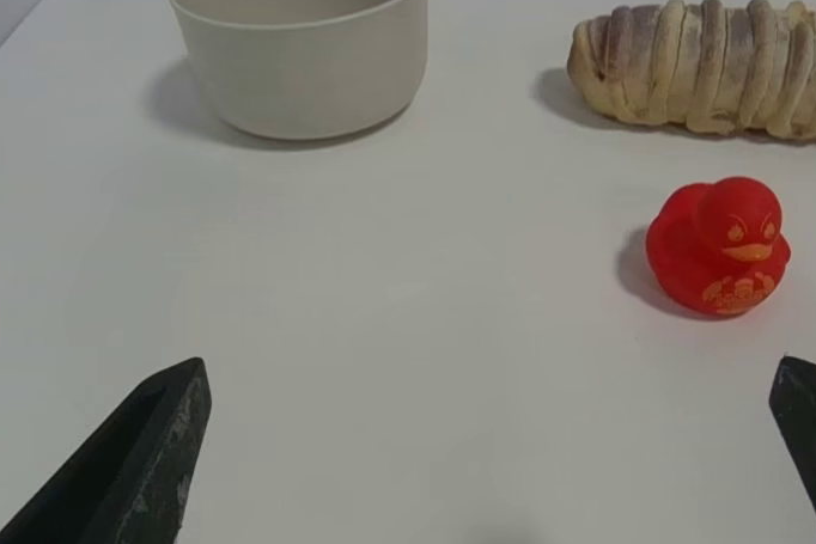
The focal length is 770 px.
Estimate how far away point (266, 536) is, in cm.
21.1
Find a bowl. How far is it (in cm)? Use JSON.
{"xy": [304, 31], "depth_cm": 29.4}
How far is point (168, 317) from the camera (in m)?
0.273
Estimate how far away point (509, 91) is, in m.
0.369
